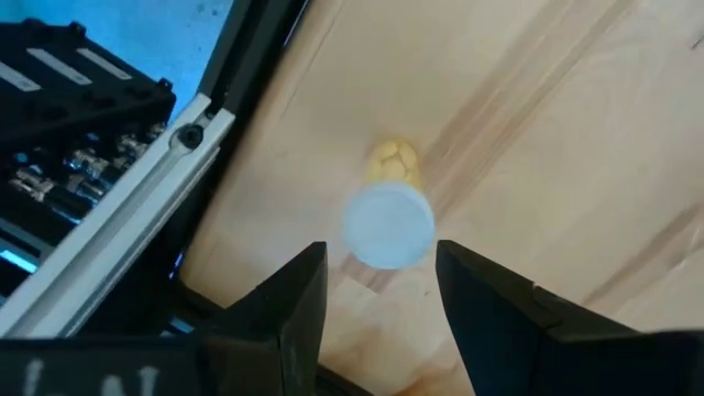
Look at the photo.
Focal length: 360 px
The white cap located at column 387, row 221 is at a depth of 96 mm.
